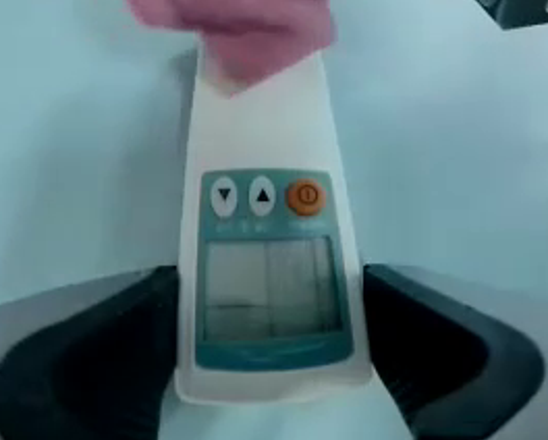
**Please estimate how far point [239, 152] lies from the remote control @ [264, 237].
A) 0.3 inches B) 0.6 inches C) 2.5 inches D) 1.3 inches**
D) 1.3 inches

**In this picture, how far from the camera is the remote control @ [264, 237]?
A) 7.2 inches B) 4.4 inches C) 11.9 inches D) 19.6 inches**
B) 4.4 inches

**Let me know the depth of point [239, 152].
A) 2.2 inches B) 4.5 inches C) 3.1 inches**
B) 4.5 inches

